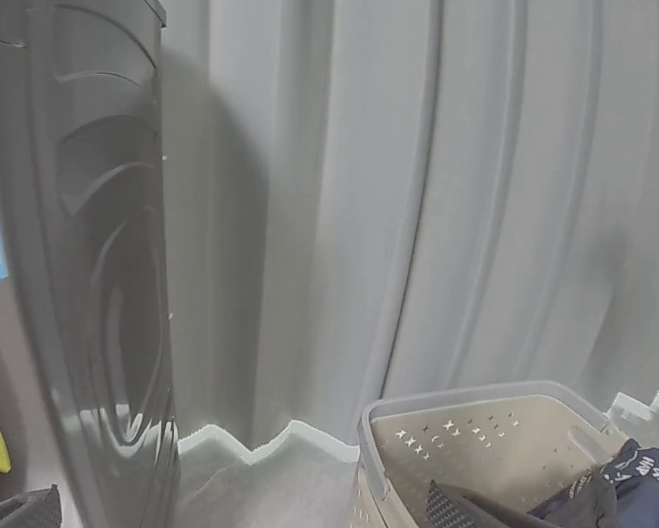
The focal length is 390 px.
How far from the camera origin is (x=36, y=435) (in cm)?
18.3

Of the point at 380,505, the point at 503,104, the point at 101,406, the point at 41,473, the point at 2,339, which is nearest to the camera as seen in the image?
the point at 2,339

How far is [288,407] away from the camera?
0.876m

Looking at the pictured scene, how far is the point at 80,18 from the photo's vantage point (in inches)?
7.85

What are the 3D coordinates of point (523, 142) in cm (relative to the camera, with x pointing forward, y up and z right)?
(79.4, 25.0, 40.8)

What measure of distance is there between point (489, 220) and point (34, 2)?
755 millimetres

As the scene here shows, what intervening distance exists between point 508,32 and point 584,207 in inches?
17.49

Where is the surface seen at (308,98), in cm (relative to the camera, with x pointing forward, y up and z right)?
(65.8, 28.4, -2.9)

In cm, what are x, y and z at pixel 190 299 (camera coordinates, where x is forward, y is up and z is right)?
(69.8, -6.5, -25.7)

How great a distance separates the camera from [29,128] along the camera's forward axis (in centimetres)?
15.2

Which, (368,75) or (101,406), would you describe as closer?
(101,406)

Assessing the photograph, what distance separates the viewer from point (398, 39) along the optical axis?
0.629 meters

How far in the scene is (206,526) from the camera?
0.599 metres

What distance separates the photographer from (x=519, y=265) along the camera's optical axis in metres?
0.855

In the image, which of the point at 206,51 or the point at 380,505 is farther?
the point at 206,51

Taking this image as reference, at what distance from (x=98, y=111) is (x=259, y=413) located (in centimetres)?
69.0

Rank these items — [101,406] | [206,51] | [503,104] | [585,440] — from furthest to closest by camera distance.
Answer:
[503,104] → [206,51] → [585,440] → [101,406]

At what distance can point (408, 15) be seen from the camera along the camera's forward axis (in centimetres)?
61.2

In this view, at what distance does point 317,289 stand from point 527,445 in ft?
1.580

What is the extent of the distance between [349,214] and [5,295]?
25.04 inches

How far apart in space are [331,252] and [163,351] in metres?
0.379

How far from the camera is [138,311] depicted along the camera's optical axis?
378 millimetres

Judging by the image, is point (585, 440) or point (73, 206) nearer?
point (73, 206)
